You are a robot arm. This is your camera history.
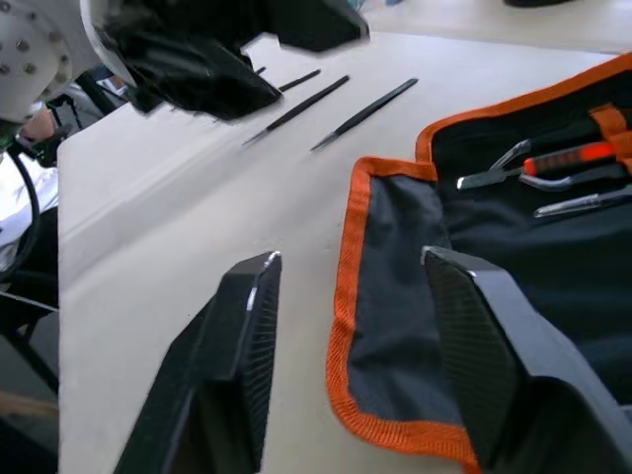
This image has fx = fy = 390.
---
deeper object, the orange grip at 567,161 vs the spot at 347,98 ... the spot at 347,98
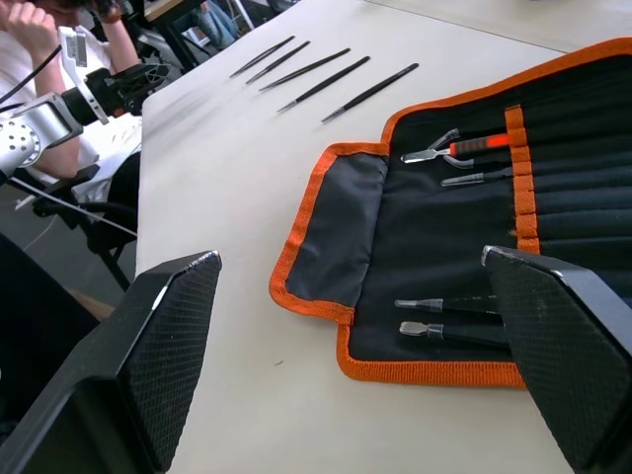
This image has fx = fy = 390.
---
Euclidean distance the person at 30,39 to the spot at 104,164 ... 41.9 centimeters
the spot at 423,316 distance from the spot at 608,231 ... 9.2 centimeters
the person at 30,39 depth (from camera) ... 69.1 centimeters
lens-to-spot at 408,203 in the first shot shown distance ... 20.1 centimeters
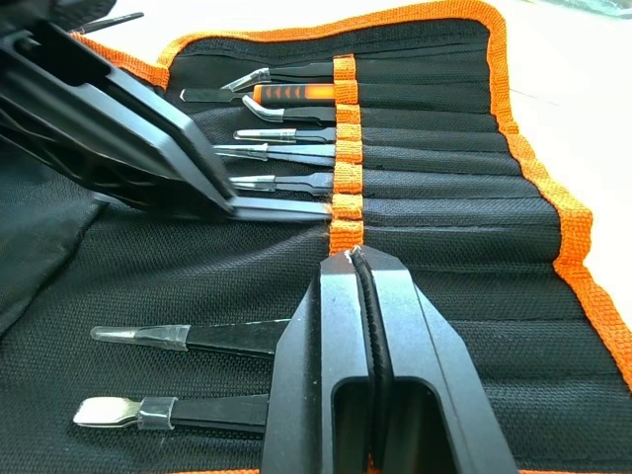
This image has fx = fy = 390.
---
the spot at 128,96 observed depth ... 12.4 centimeters
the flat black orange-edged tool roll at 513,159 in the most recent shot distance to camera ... 14.8 centimeters
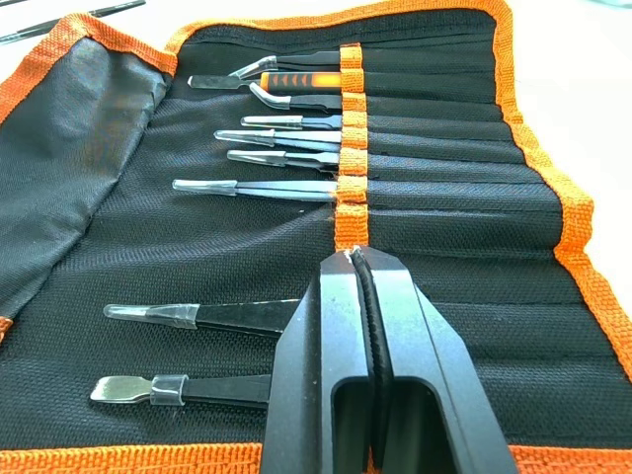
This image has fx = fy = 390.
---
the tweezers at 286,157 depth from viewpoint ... 15.2 centimeters
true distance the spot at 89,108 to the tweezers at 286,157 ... 8.6 centimeters
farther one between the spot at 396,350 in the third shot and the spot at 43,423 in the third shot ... the spot at 43,423 in the third shot
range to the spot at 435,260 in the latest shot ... 12.0 centimeters
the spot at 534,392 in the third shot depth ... 9.3 centimeters
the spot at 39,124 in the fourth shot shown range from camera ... 14.5 centimeters
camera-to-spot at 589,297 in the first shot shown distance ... 14.0 centimeters
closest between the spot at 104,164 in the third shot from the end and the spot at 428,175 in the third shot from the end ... the spot at 428,175 in the third shot from the end
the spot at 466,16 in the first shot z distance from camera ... 34.8 centimeters
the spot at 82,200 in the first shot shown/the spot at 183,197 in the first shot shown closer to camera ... the spot at 183,197 in the first shot shown
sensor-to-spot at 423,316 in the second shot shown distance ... 19.1 centimeters
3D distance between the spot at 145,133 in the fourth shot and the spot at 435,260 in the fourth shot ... 13.2 centimeters
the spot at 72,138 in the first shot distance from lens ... 59.9 centimeters
